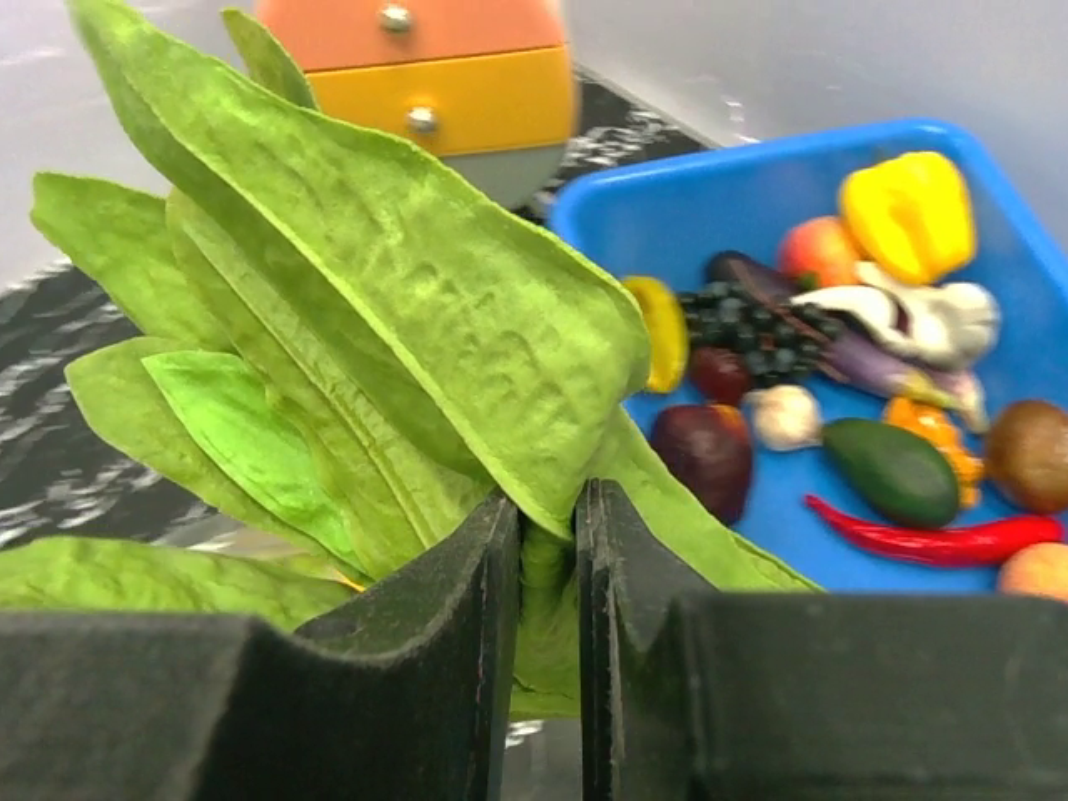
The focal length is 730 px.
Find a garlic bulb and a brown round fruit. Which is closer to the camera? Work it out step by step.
Garlic bulb: pixel (785, 408), depth ≈ 49.5 cm
Brown round fruit: pixel (1040, 459), depth ≈ 44.0 cm
Compare the depths: 44.0 < 49.5
Closer to the camera: brown round fruit
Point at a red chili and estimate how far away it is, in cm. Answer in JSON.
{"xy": [972, 546], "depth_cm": 45.1}
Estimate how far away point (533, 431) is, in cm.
13.3
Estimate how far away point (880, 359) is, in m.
0.512
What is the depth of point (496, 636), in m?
0.093
